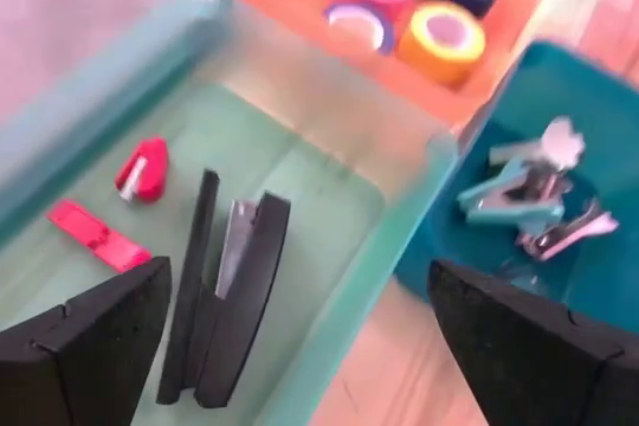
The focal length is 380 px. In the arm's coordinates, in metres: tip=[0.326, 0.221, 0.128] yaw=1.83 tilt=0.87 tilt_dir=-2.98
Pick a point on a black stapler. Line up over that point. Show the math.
Black stapler: at (219, 312)
Going straight down, the gripper lands at: (261, 356)
Offset right in the picture ≈ -0.025 m
Offset up in the picture ≈ 0.015 m
Picture right, in the arm's axes = (cos(yaw), sin(yaw)) = (cos(1.83), sin(1.83)) = (-0.256, 0.967)
Picture up, in the arm's axes = (-sin(yaw), cos(yaw)) = (-0.967, -0.256)
Move = offset right × picture right + offset up × picture up = -0.025 × (-0.256, 0.967) + 0.015 × (-0.967, -0.256) = (-0.008, -0.028) m
New position = tip + move = (0.326, 0.221) + (-0.008, -0.028) = (0.318, 0.193) m
Distance to move = √((-0.008)² + (-0.028)²) = 0.029 m
Lined up already (within 0.02 m)? 0.029 ≥ 0.02, so no
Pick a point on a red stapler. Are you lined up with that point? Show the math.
Red stapler: at (121, 253)
Going straight down, the gripper lands at: (261, 356)
Offset right in the picture ≈ -0.081 m
Offset up in the picture ≈ 0.049 m
Picture right, in the arm's axes = (cos(yaw), sin(yaw)) = (cos(1.83), sin(1.83)) = (-0.256, 0.967)
Picture up, in the arm's axes = (-sin(yaw), cos(yaw)) = (-0.967, -0.256)
Move = offset right × picture right + offset up × picture up = -0.081 × (-0.256, 0.967) + 0.049 × (-0.967, -0.256) = (-0.027, -0.091) m
New position = tip + move = (0.326, 0.221) + (-0.027, -0.091) = (0.299, 0.130) m
Distance to move = √((-0.027)² + (-0.091)²) = 0.095 m
Lined up (within 0.02 m)? 0.095 ≥ 0.02, so no
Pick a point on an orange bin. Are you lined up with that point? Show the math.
Orange bin: at (452, 104)
Going straight down, the gripper lands at: (261, 356)
Offset right in the picture ≈ 0.098 m
Offset up in the picture ≈ 0.124 m
Picture right, in the arm's axes = (cos(yaw), sin(yaw)) = (cos(1.83), sin(1.83)) = (-0.256, 0.967)
Picture up, in the arm's axes = (-sin(yaw), cos(yaw)) = (-0.967, -0.256)
Move = offset right × picture right + offset up × picture up = 0.098 × (-0.256, 0.967) + 0.124 × (-0.967, -0.256) = (-0.145, 0.063) m
New position = tip + move = (0.326, 0.221) + (-0.145, 0.063) = (0.181, 0.284) m
Distance to move = √((-0.145)² + 0.063²) = 0.158 m
Lined up (within 0.02 m)? 0.158 ≥ 0.02, so no
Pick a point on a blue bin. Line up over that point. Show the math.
Blue bin: at (557, 86)
Going straight down, the gripper lands at: (261, 356)
Offset right in the picture ≈ 0.197 m
Offset up in the picture ≈ 0.171 m
Picture right, in the arm's axes = (cos(yaw), sin(yaw)) = (cos(1.83), sin(1.83)) = (-0.256, 0.967)
Picture up, in the arm's axes = (-sin(yaw), cos(yaw)) = (-0.967, -0.256)
Move = offset right × picture right + offset up × picture up = 0.197 × (-0.256, 0.967) + 0.171 × (-0.967, -0.256) = (-0.216, 0.147) m
New position = tip + move = (0.326, 0.221) + (-0.216, 0.147) = (0.110, 0.368) m
Distance to move = √((-0.216)² + 0.147²) = 0.261 m
Lined up already (within 0.02 m)? 0.261 ≥ 0.02, so no
